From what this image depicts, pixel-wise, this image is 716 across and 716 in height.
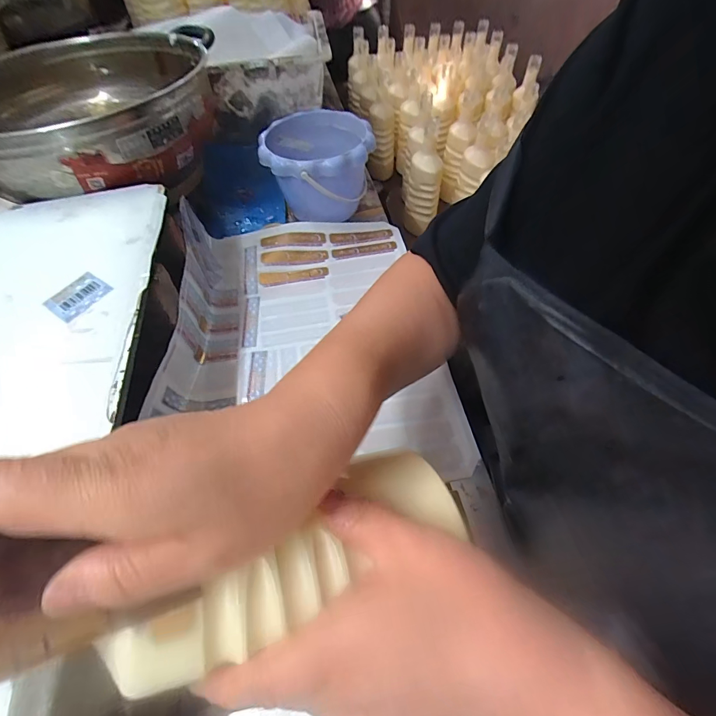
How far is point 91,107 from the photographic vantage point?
0.541m

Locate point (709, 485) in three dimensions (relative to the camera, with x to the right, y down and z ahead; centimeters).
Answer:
(15.9, 5.8, 17.6)

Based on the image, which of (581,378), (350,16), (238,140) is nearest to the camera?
(581,378)

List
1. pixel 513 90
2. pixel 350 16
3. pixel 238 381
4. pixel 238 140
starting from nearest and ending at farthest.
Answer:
1. pixel 238 381
2. pixel 238 140
3. pixel 513 90
4. pixel 350 16

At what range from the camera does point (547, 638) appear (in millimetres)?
159

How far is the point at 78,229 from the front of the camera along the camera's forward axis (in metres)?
0.387

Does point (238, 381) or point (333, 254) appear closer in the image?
point (238, 381)

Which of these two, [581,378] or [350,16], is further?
[350,16]

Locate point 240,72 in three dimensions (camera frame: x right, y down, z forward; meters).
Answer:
(-0.188, -0.458, 0.620)

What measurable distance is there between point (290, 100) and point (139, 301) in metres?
0.555

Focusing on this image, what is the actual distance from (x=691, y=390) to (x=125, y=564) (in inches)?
9.35

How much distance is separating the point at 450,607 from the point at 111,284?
35.5 cm

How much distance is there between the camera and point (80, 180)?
1.344 feet

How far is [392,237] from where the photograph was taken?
56.6cm

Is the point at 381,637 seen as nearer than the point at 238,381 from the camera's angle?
Yes

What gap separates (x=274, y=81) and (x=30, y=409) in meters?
0.623

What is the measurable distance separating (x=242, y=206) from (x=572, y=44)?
7.158 ft

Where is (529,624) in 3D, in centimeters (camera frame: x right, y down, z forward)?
(7.2, 11.1, 16.2)

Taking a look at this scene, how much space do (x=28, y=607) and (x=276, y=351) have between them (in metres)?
0.331

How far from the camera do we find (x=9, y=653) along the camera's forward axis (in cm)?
13.7

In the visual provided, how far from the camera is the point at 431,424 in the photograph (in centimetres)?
39.1

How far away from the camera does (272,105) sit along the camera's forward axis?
27.34 inches

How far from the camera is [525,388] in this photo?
0.795ft
